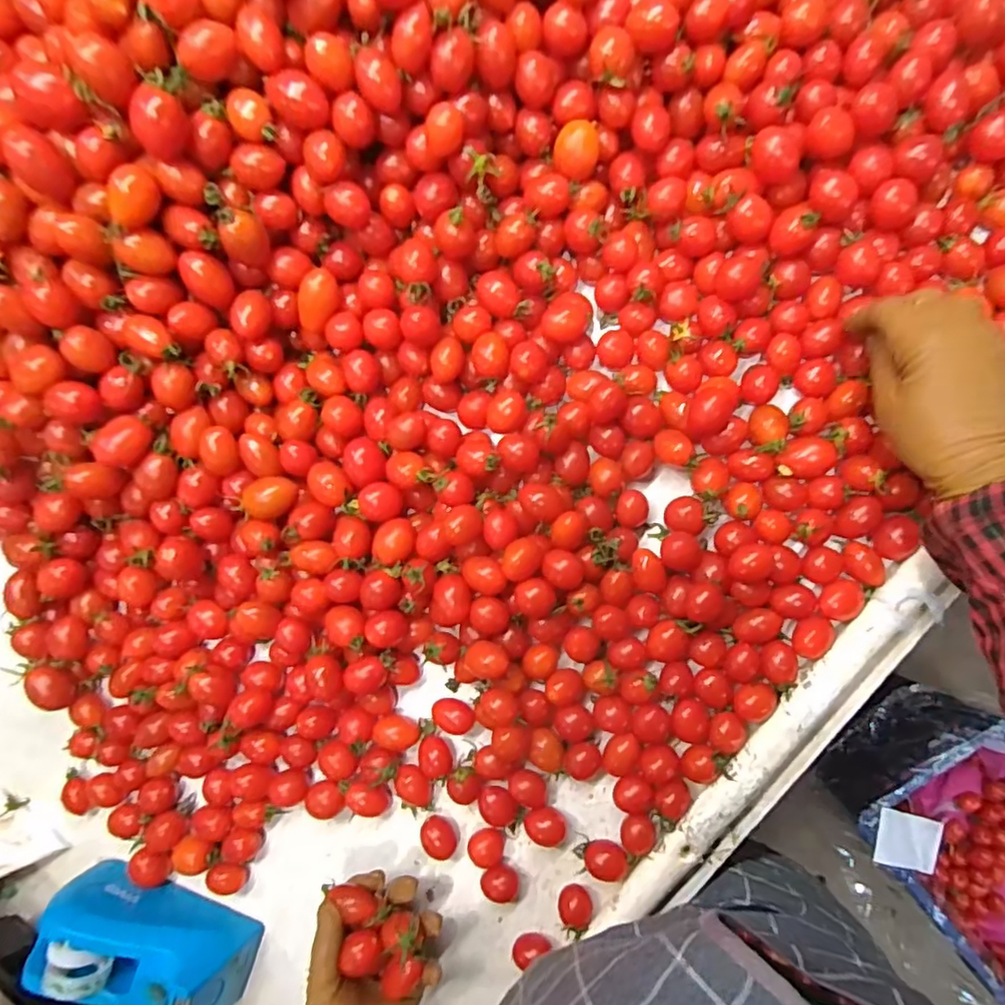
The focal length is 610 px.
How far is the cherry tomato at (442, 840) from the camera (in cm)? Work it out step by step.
Endpoints: (438, 814), (438, 861)
Real size ≈ 3.3 cm
Apparent size = 861 − 814 = 47 px
Depth = focal length × real size ÷ apparent size = 610 × 3.3 ÷ 47 = 42.8 cm
